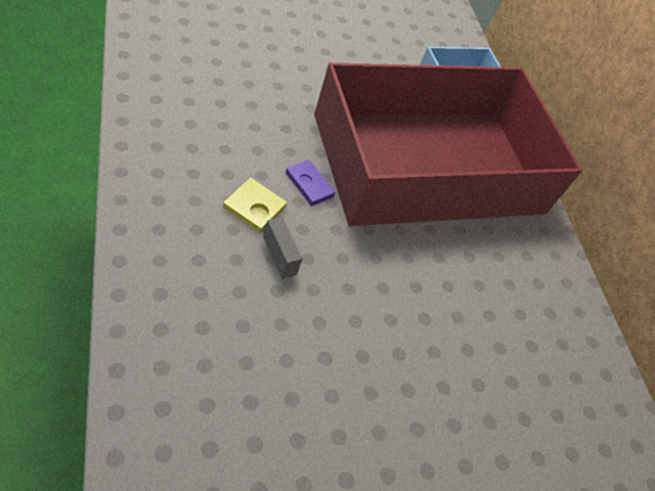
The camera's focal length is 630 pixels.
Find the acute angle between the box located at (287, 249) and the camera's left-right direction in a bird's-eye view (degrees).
65
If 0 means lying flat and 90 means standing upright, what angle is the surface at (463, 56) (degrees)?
90
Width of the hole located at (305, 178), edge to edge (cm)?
1.8
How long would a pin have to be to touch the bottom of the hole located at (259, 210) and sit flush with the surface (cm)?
1.0
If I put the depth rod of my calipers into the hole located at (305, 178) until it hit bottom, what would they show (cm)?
0.4
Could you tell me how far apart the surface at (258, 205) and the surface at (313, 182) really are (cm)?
9.2
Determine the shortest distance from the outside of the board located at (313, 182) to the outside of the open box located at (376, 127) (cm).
0.8
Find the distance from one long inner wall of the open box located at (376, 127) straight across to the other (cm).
21.0
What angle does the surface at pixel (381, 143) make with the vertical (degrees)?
90
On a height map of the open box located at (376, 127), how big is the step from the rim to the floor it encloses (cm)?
9.9
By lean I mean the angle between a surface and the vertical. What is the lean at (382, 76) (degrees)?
0
